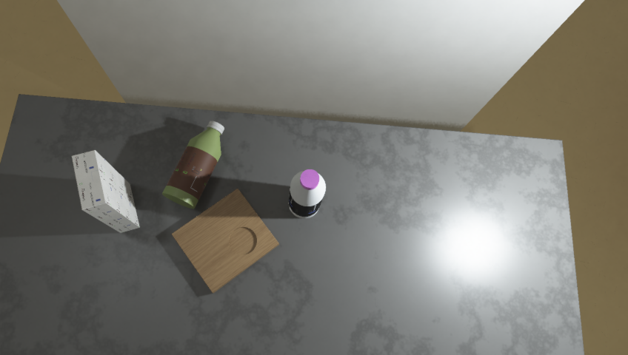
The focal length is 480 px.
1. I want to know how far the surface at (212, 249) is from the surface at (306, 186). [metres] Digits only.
0.225
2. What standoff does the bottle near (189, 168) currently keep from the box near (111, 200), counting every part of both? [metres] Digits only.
0.056
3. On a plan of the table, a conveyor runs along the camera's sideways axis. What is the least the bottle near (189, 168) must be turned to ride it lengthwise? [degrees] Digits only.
68
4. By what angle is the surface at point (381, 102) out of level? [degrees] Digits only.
90
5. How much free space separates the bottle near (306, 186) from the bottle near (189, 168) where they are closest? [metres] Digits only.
0.145
